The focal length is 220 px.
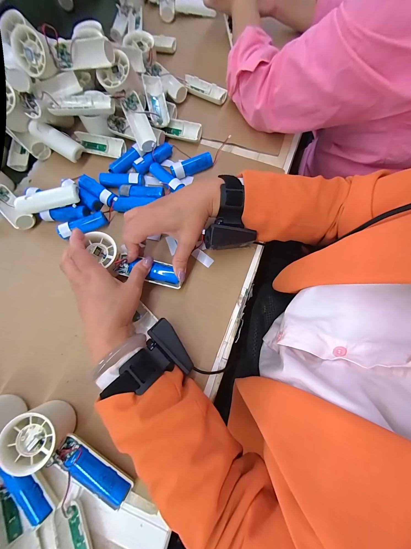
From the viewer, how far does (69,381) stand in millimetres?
298

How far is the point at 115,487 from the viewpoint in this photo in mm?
244

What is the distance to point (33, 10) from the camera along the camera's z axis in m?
0.711

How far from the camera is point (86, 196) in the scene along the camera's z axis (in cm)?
35.8

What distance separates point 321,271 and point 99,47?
449 mm

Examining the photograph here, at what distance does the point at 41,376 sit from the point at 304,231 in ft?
1.375

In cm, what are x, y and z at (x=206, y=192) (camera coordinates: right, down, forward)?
(0.2, -10.5, 28.1)

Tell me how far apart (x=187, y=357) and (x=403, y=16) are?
0.406 meters

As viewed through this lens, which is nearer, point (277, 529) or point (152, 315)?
point (277, 529)

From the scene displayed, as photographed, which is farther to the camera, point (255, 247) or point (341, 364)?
point (255, 247)

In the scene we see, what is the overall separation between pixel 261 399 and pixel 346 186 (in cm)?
29.2

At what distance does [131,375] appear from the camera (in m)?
0.222

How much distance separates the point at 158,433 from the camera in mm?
204

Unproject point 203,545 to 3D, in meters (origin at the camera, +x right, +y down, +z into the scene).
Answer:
(-0.001, 0.218, 0.178)

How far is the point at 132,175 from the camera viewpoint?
36.6 centimetres

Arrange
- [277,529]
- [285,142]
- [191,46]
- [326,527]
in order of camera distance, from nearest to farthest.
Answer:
[326,527]
[277,529]
[285,142]
[191,46]

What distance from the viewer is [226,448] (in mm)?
223

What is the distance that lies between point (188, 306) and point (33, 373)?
23.2 centimetres

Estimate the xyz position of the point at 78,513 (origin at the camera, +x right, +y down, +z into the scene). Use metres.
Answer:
(-0.144, 0.271, 0.250)

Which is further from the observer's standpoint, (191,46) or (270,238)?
(191,46)

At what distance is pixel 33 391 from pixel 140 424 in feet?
0.640

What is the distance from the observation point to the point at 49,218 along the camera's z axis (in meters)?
0.356

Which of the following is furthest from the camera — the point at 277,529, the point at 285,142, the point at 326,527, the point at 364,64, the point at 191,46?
the point at 191,46
